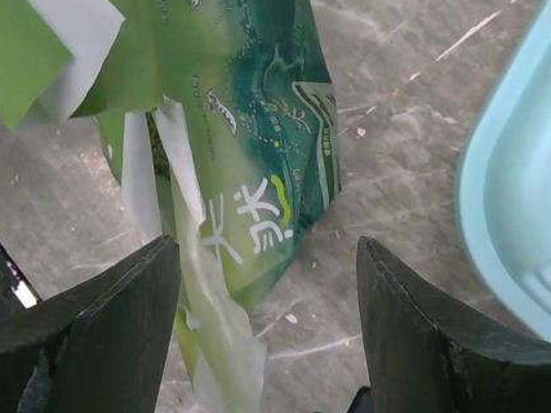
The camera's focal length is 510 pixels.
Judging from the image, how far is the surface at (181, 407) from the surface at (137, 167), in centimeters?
26.9 centimeters.
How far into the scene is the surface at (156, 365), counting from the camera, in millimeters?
125 millimeters.
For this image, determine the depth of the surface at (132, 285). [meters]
0.106 meters.
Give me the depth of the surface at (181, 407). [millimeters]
367 millimeters.
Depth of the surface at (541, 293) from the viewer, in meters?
0.263 meters.
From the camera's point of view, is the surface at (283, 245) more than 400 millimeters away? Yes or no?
No.
